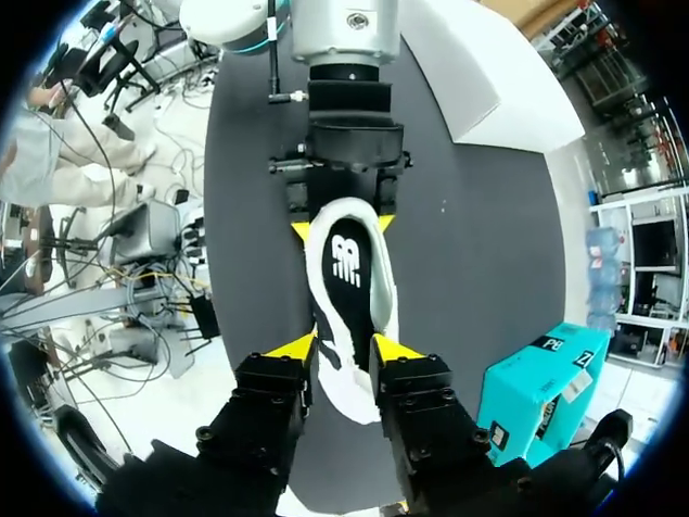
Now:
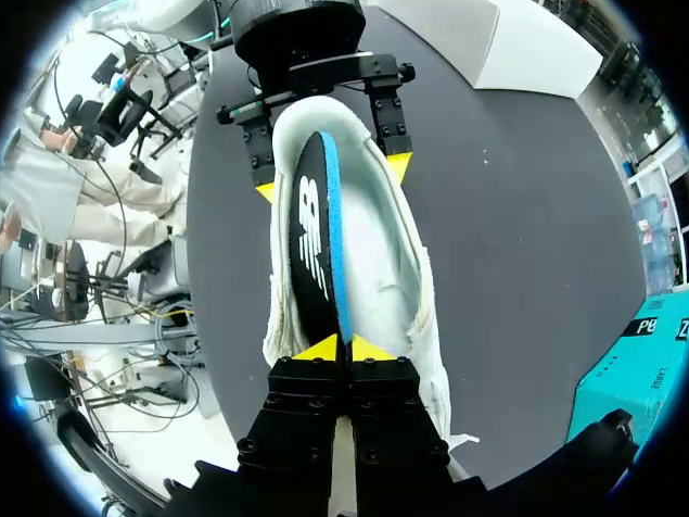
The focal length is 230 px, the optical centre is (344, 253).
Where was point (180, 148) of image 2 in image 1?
[157, 104]
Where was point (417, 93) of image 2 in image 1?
[406, 141]
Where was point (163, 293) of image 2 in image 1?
[134, 256]
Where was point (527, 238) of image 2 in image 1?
[458, 266]
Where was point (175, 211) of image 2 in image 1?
[146, 169]
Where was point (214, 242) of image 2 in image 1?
[234, 242]
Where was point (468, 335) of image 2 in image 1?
[407, 322]
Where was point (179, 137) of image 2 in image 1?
[157, 92]
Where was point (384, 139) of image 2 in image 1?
[381, 206]
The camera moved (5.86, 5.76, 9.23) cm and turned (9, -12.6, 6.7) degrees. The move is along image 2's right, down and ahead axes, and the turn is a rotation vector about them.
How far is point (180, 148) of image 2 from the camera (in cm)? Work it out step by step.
Match in image 1: (157, 104)
Lens distortion: too large to triangulate
Depth by eye ≈ 126.2 cm
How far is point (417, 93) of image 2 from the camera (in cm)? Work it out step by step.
Match in image 1: (406, 141)
Lens distortion: too large to triangulate
Depth by eye ≈ 22.1 cm
